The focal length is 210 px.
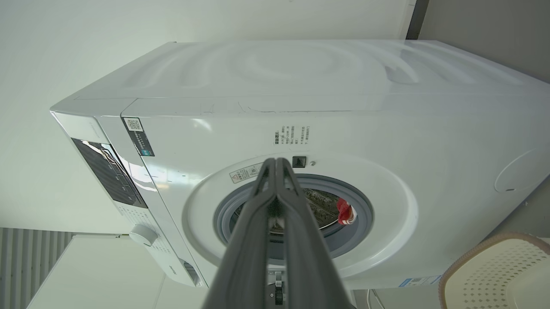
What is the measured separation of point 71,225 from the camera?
1302 mm

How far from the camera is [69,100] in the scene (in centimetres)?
31.3

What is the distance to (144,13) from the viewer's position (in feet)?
2.263

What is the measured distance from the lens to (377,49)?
59.5cm

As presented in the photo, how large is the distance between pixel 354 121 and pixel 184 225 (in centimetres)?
38.6

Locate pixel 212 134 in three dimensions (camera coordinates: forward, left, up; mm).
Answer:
(294, 85, 23)

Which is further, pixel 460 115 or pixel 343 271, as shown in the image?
pixel 343 271

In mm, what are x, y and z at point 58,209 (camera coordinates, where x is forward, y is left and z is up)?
(1212, 1281, -345)

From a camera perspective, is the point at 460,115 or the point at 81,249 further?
the point at 81,249

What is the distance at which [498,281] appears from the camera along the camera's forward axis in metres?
0.431

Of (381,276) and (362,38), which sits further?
(362,38)

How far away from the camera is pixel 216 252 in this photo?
20.95 inches

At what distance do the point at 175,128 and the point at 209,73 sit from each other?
6.58 inches

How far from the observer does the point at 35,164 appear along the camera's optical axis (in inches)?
39.98

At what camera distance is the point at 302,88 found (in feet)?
1.114

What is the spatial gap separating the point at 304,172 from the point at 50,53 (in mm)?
1031

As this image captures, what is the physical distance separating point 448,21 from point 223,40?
2.362 ft

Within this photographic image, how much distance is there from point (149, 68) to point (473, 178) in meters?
0.637

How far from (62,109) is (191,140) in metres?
0.194

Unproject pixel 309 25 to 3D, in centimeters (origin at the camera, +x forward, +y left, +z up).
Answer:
(74.5, -12.5, 44.6)

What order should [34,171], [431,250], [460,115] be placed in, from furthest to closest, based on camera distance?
[34,171], [431,250], [460,115]

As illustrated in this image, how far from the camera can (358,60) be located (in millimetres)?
487

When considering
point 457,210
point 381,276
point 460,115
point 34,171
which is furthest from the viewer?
point 34,171
